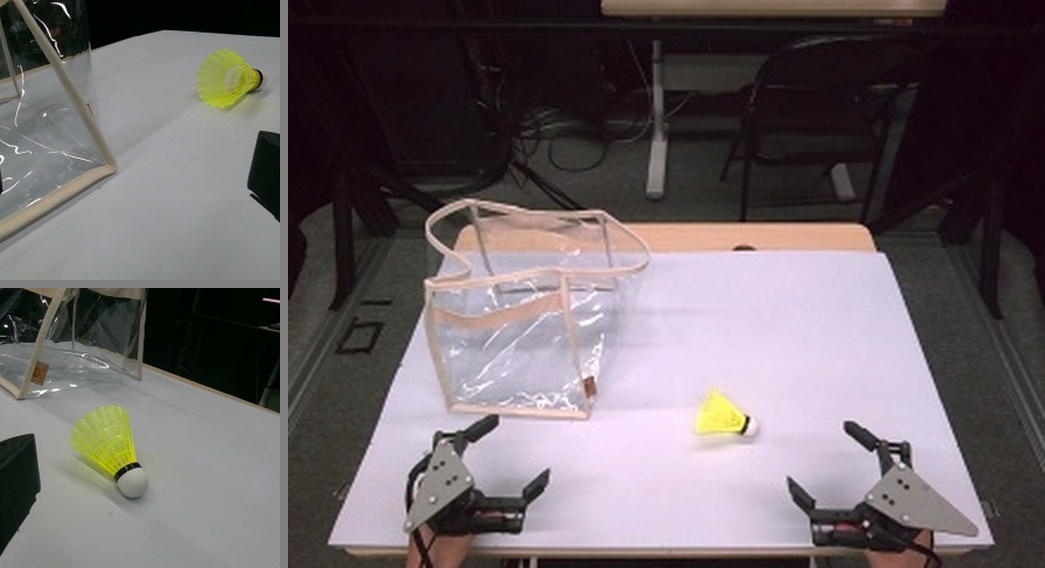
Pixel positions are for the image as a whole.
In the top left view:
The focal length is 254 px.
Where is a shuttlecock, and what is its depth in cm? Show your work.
Position in the image: (226, 78)
Endpoints: (204, 60), (242, 98)
Apparent size = sqrt((242 - 204)^2 + (98 - 60)^2) = 54 px
Actual size ≈ 6.3 cm
Distance = focal length * actual size / apparent size = 254 * 6.3 / 54 = 29.6 cm
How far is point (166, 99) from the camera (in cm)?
32.6
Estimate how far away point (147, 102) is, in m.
0.33
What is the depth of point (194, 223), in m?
0.16
